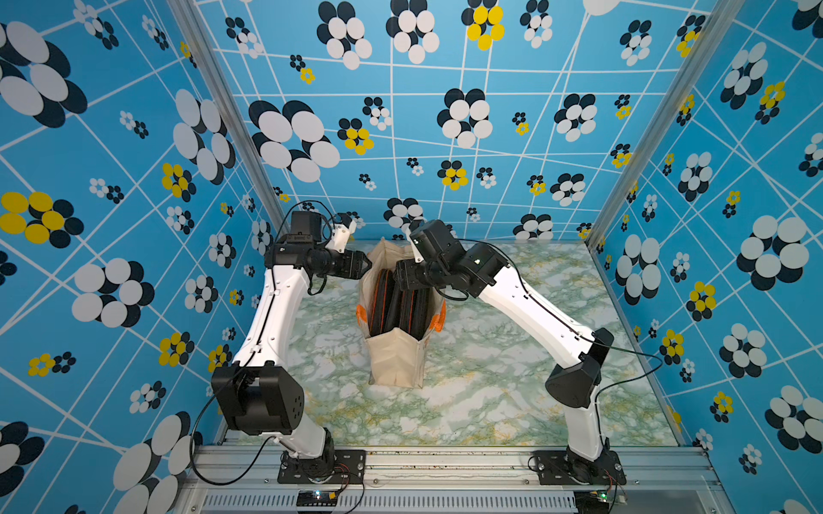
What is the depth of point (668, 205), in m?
0.884
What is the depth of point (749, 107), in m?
0.668
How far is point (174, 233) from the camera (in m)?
0.700
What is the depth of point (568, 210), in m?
1.150
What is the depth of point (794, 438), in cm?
58.8
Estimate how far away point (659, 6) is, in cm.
70.9
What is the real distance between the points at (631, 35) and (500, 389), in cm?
94.1
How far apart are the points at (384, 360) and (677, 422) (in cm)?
80.7
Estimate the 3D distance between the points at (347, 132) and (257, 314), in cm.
65.4
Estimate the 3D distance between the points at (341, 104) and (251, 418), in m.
0.800
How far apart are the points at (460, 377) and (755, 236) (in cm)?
73.4
